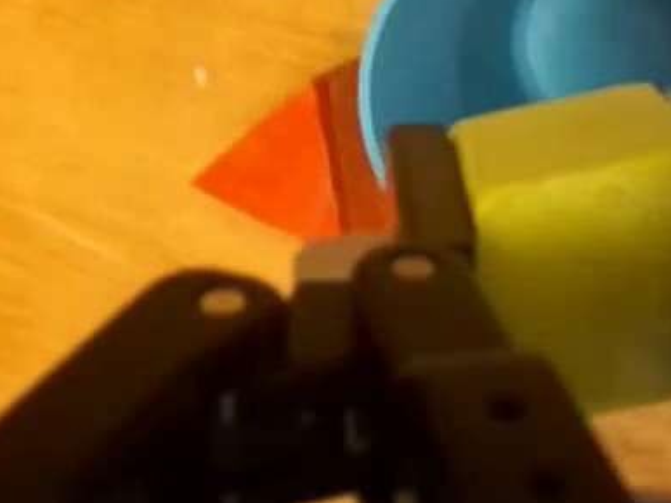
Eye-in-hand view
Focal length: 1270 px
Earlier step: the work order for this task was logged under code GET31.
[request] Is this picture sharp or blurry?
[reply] It's quite blurry, with soft edges on the objects and the gripper.
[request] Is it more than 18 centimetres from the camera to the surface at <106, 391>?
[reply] no
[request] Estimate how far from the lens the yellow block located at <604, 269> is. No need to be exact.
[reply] 15 centimetres
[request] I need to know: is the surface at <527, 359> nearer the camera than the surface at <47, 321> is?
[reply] yes
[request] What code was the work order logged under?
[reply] The work order was logged under code GET31.
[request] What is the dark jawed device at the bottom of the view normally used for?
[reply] It's a gripper, used for grasping and moving objects.
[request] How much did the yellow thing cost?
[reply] Can't tell from a photo.
